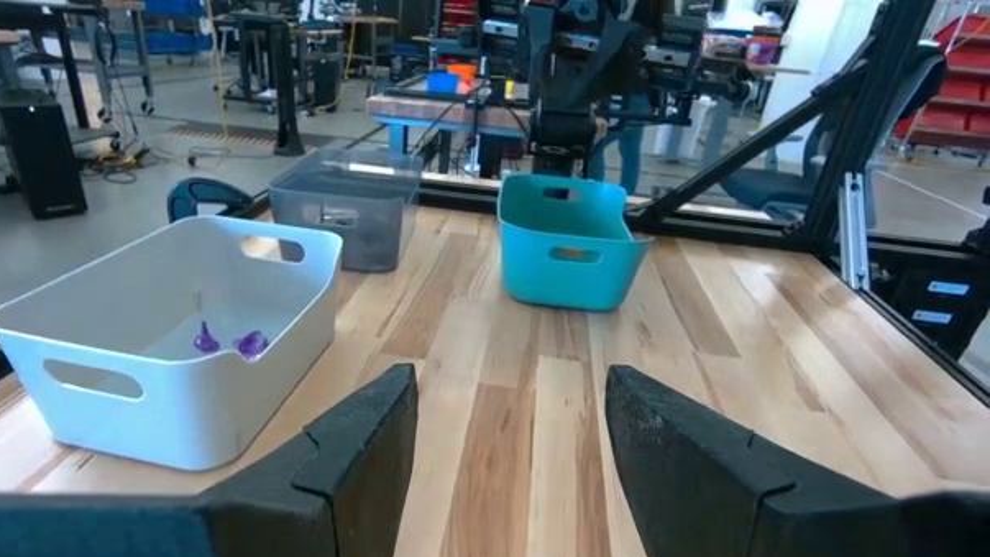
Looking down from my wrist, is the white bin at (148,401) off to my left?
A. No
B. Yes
B. Yes
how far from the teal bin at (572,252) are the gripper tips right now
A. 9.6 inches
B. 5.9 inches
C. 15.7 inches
C. 15.7 inches
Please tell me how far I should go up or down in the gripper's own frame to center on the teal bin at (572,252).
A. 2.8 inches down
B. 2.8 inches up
A. 2.8 inches down
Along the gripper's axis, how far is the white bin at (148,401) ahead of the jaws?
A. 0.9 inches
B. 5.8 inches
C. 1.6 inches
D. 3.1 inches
B. 5.8 inches
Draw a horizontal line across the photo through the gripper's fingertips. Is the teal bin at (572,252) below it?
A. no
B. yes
A. no
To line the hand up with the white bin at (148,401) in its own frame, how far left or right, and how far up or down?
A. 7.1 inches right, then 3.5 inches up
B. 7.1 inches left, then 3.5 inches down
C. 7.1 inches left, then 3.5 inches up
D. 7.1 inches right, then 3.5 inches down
B. 7.1 inches left, then 3.5 inches down
